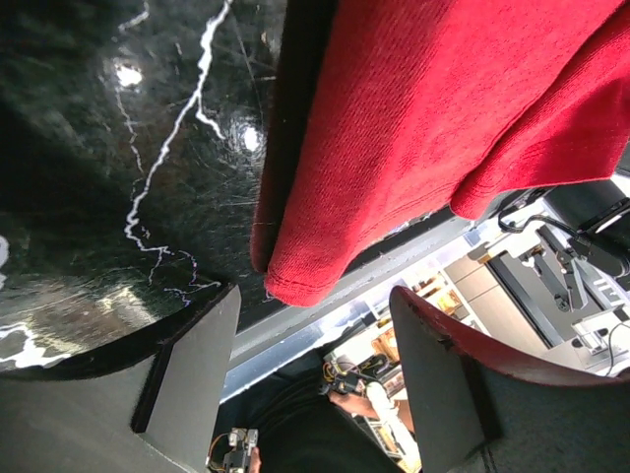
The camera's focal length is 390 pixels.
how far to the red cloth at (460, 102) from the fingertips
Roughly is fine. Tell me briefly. Something like 0.08 meters.
